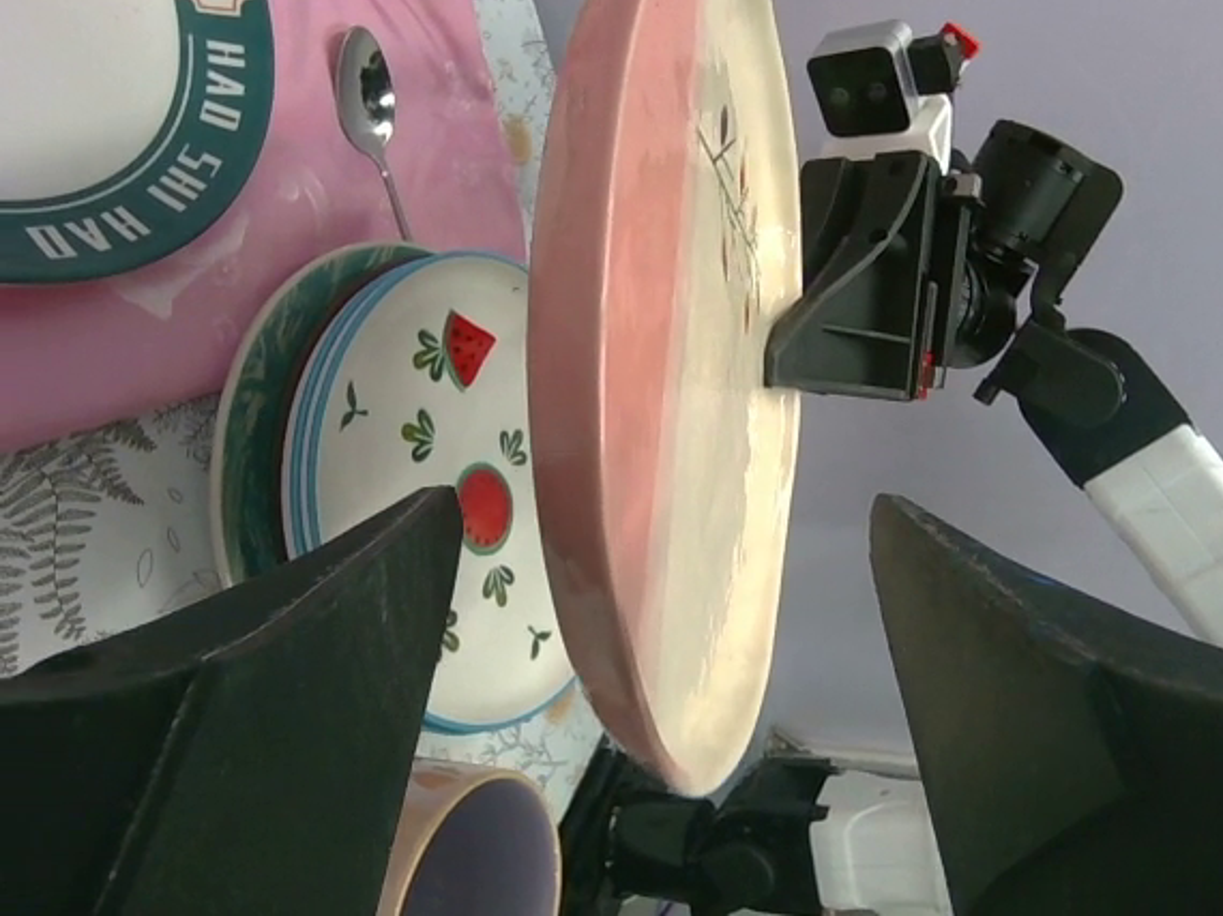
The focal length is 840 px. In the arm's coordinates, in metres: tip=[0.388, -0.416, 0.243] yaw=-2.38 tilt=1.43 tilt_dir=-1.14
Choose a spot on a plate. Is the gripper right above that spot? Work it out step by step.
Plate: pixel (136, 58)
Going straight down, the gripper lands at: (628, 513)
Gap right in the picture ≈ 0.002 m
Gap up in the picture ≈ 0.171 m
Picture right, in the arm's axes = (cos(yaw), sin(yaw)) = (cos(-2.38), sin(-2.38)) = (-0.724, -0.690)
Picture up, in the arm's axes = (-sin(yaw), cos(yaw)) = (0.690, -0.724)
Move = gap right × picture right + gap up × picture up = 0.002 × (-0.724, -0.690) + 0.171 × (0.690, -0.724) = (0.117, -0.125) m
Target = tip + move = (0.388, -0.416) + (0.117, -0.125) = (0.505, -0.541) m
Distance to move = √(0.117² + (-0.125)²) = 0.171 m
Lined up (within 0.02 m)? 0.171 ≥ 0.02, so no
